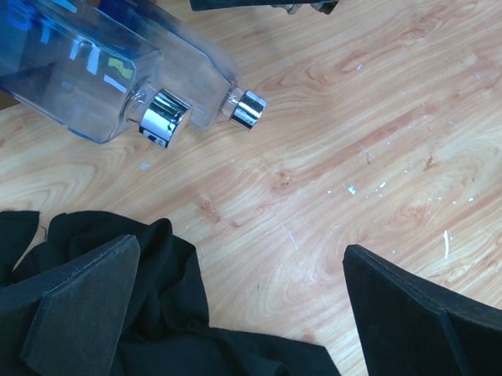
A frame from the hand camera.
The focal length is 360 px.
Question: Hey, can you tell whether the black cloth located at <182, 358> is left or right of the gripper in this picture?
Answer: left

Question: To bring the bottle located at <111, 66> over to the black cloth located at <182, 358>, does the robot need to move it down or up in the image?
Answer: down

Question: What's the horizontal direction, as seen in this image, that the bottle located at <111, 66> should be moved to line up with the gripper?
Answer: right

